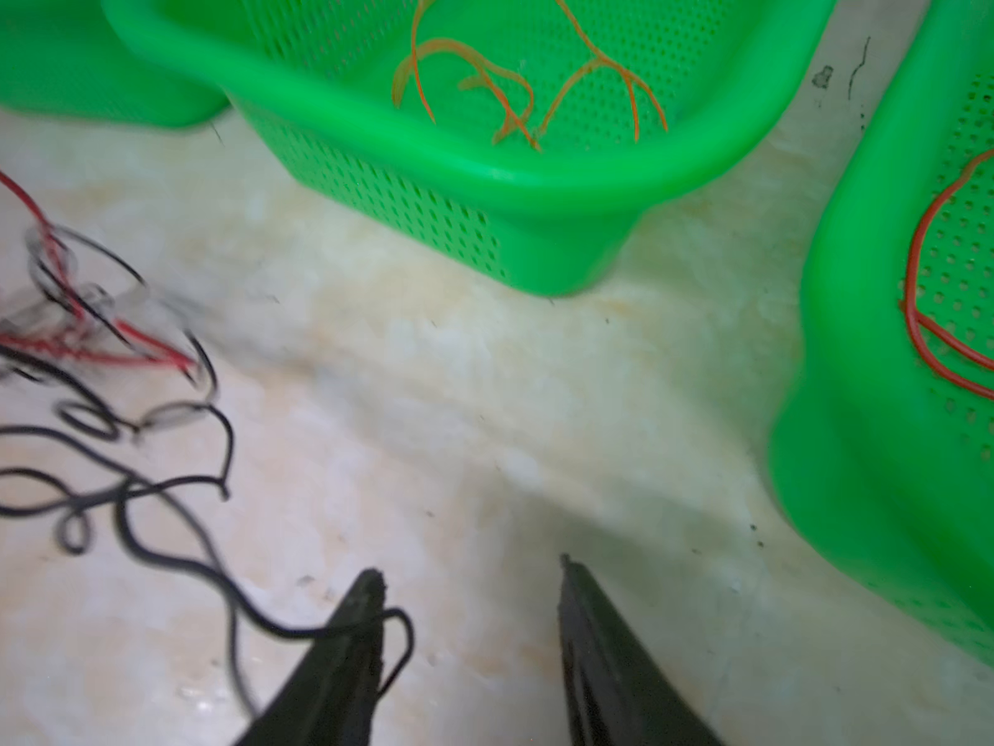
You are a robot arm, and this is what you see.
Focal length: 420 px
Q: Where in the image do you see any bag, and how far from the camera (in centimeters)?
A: Not in the image.
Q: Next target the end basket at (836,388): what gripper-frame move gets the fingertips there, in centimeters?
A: Right: 6.7 cm, up: 5.1 cm, forward: 0.4 cm.
